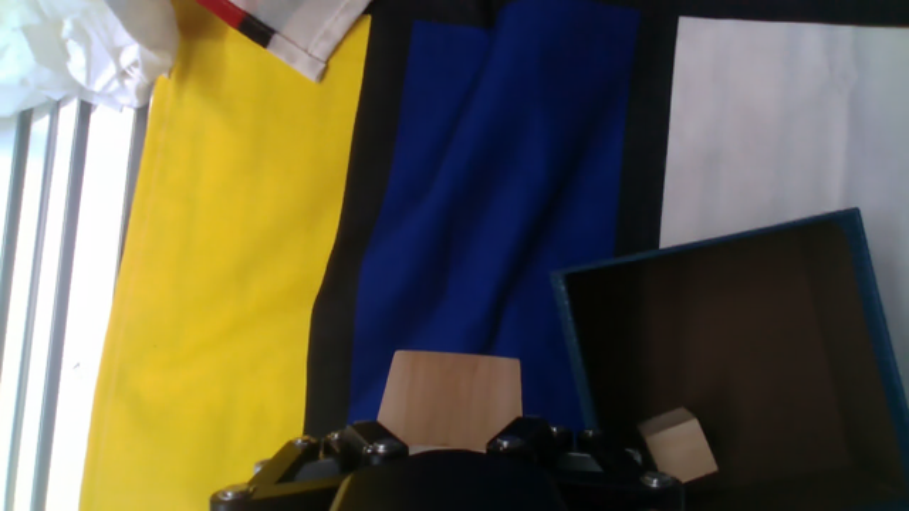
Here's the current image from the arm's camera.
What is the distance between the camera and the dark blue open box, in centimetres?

About 36.9 cm from the camera.

